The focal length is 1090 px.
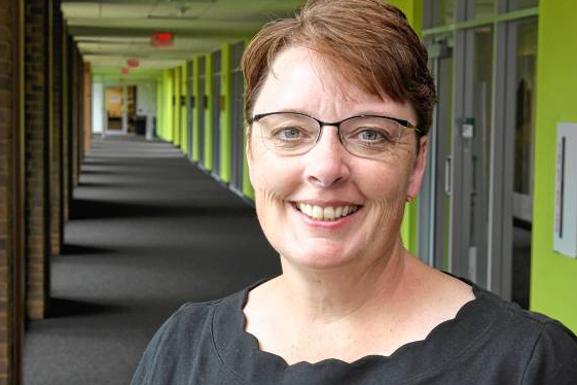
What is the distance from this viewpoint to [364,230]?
1417mm

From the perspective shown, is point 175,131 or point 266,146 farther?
point 175,131

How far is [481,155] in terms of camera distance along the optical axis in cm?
804

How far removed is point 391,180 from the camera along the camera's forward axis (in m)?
1.41

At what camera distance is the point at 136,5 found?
45.7 feet

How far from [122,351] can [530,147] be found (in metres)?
3.15

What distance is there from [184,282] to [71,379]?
3518mm

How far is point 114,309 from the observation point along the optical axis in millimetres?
8922

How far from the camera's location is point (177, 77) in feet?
122

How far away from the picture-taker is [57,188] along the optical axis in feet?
37.0

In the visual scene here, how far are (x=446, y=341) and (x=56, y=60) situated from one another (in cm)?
1017

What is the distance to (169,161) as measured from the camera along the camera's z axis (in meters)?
30.0

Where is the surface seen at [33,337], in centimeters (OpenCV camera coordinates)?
(-187, 106, 794)

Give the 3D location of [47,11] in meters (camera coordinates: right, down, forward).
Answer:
(-1.98, -1.49, 8.95)

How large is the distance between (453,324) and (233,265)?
991 cm

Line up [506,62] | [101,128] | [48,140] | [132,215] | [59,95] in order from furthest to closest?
[101,128] > [132,215] > [59,95] > [48,140] > [506,62]

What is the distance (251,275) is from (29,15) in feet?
11.1

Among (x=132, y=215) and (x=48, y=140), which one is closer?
(x=48, y=140)

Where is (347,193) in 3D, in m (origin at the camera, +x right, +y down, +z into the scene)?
(0.08, 0.00, 1.39)

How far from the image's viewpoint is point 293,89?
1.41m

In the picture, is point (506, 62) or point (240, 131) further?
point (240, 131)

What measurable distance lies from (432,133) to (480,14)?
4.79 ft

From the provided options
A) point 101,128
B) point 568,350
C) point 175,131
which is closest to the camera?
point 568,350
